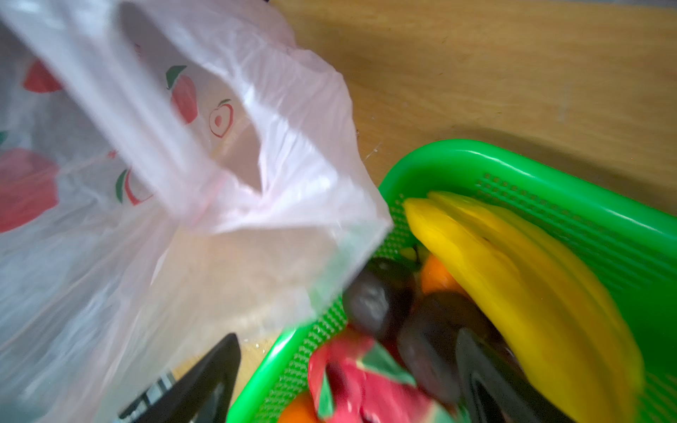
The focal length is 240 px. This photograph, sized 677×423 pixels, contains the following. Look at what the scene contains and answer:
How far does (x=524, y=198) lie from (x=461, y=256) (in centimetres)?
9.0

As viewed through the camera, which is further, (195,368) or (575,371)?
(575,371)

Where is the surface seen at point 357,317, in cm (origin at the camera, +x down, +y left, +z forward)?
(8.1, -0.9, 18.9)

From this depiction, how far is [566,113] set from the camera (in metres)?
0.273

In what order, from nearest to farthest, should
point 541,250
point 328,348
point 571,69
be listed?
point 541,250
point 328,348
point 571,69

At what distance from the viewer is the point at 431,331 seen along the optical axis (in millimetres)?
146

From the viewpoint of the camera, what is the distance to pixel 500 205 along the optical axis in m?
0.215

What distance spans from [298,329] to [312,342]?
2.4 centimetres

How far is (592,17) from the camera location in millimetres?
300

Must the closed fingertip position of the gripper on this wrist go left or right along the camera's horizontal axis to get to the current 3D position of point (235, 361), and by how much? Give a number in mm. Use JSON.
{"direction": "left", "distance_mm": 42}

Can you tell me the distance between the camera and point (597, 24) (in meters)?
0.295

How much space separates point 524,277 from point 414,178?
0.363 ft

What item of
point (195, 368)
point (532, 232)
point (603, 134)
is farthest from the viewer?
point (603, 134)

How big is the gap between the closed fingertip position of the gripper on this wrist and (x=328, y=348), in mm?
127

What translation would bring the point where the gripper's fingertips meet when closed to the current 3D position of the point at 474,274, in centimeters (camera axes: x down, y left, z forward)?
(-1.2, -8.2, 5.5)

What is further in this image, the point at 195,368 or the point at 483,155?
the point at 483,155

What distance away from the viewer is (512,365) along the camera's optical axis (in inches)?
5.61

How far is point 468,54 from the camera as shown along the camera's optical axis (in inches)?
13.43

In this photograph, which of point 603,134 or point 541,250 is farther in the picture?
point 603,134

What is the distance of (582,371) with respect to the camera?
0.122 metres

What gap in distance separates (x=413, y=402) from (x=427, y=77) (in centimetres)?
36.9

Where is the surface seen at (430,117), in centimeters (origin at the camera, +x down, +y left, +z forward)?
(-11.9, -11.7, 33.0)

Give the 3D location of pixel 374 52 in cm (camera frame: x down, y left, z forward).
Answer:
(-24.8, -4.8, 40.2)

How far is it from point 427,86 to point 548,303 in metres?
0.305

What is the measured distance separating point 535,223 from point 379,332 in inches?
6.26

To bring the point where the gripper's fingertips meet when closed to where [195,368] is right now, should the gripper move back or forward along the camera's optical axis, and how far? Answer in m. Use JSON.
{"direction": "back", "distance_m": 0.021}

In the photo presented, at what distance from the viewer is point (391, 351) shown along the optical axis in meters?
0.180
